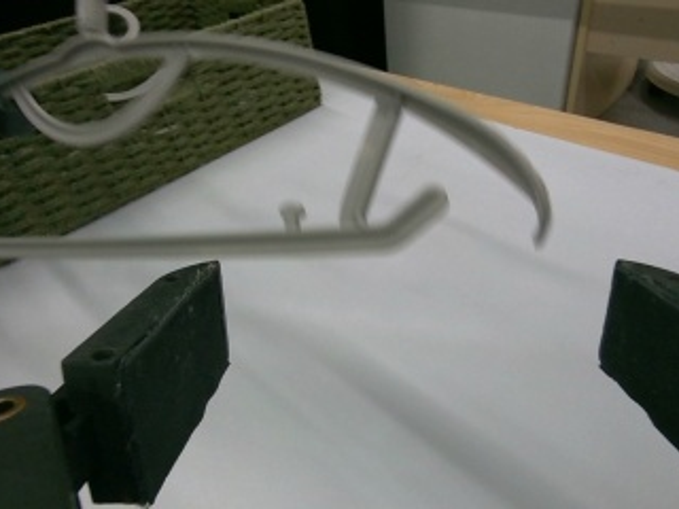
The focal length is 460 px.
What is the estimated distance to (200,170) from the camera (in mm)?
484

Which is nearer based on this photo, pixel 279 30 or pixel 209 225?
pixel 209 225

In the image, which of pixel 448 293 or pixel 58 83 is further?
pixel 58 83

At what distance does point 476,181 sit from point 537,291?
0.451ft

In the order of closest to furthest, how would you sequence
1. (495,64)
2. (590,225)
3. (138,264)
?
1. (590,225)
2. (138,264)
3. (495,64)

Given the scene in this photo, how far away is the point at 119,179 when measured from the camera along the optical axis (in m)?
0.440

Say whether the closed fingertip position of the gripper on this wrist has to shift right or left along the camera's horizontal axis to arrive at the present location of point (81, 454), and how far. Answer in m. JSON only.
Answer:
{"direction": "left", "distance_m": 0.051}

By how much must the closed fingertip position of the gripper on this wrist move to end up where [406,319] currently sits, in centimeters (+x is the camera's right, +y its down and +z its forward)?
(2.6, 3.5, 18.1)

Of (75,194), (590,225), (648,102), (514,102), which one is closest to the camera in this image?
(590,225)

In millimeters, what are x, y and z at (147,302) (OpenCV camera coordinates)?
(-32, 8, 80)

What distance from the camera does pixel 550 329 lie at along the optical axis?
10.49 inches

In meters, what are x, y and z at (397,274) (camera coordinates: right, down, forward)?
(0.042, 0.014, 0.324)

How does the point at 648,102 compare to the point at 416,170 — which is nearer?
the point at 416,170

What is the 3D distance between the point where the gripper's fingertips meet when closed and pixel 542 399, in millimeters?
168

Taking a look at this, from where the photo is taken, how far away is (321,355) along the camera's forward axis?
28.2 centimetres

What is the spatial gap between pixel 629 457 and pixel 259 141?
1.453ft

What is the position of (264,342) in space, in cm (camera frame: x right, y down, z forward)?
(-4.7, 5.6, 29.8)

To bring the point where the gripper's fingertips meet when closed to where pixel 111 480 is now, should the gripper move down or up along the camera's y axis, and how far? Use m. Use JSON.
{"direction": "down", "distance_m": 0.026}

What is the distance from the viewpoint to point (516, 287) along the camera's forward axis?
0.973ft

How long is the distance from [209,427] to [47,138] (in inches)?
11.33

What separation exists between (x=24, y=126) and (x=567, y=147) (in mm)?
415

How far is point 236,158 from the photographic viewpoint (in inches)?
19.47

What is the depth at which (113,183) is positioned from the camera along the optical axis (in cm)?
43.7

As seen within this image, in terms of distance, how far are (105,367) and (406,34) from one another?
182.7 cm

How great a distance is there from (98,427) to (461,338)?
0.773ft

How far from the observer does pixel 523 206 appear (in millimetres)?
359

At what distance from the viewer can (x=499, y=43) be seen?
1445mm
